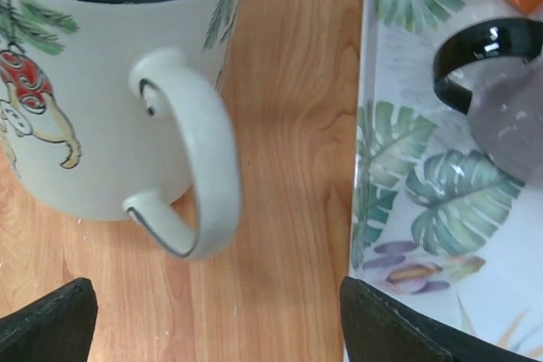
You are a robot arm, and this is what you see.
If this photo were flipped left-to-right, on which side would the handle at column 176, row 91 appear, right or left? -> Right
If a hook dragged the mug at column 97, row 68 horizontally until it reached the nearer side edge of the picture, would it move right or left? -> Left
